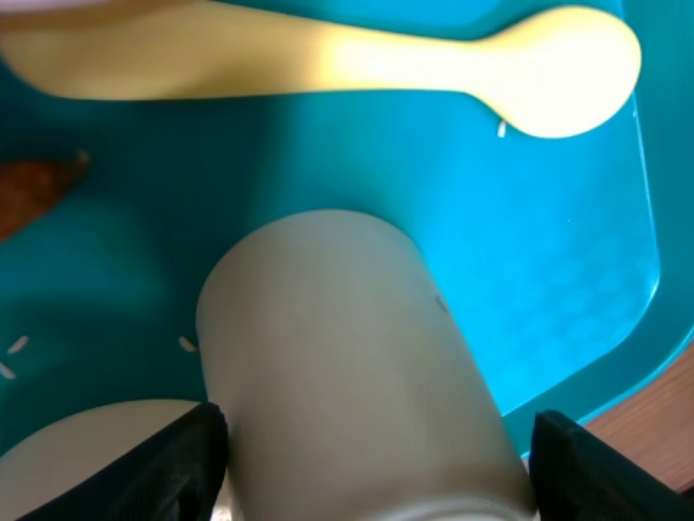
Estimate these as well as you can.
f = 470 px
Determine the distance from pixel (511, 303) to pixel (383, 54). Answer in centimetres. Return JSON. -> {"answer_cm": 10.4}
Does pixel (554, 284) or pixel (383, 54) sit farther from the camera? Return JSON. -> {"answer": "pixel (554, 284)"}
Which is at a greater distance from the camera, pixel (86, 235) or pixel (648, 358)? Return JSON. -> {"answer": "pixel (648, 358)"}
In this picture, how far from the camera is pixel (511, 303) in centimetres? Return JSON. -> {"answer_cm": 17.3}
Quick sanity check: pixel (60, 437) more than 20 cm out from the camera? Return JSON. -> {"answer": false}
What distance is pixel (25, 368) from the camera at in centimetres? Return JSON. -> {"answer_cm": 13.9}
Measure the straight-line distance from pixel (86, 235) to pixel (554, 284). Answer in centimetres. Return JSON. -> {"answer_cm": 15.5}
